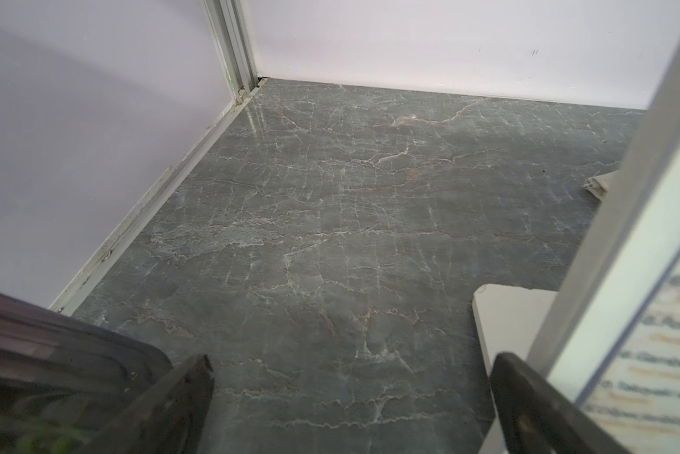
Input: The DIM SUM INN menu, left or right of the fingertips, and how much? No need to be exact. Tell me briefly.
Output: 4 inches to the right or so.
